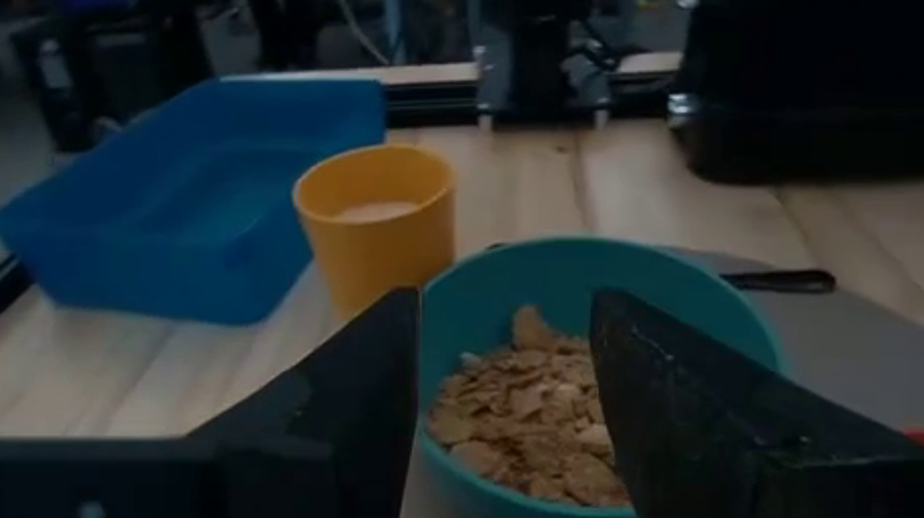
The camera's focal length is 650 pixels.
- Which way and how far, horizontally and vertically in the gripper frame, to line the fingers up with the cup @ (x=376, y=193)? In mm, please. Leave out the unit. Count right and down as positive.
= (-55, 57)
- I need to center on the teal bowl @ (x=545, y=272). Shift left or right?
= right
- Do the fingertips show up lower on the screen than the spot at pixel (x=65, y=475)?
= no
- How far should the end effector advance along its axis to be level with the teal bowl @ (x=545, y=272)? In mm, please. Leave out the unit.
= 194
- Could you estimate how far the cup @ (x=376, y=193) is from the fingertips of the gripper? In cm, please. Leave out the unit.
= 24.8
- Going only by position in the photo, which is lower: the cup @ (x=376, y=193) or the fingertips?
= the fingertips
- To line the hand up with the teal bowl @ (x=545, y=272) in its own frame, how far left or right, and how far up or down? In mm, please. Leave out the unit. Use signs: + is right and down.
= (32, 83)
